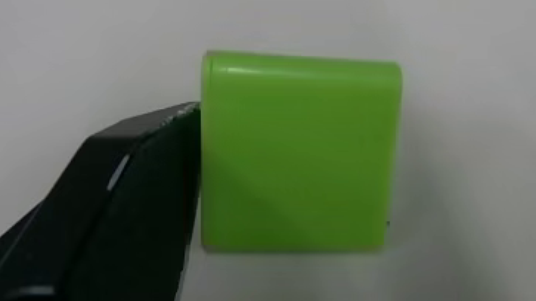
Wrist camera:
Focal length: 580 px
To grasp the lime green block, the gripper must open about 30mm.
The distance between the lens and the lime green block is 90mm.
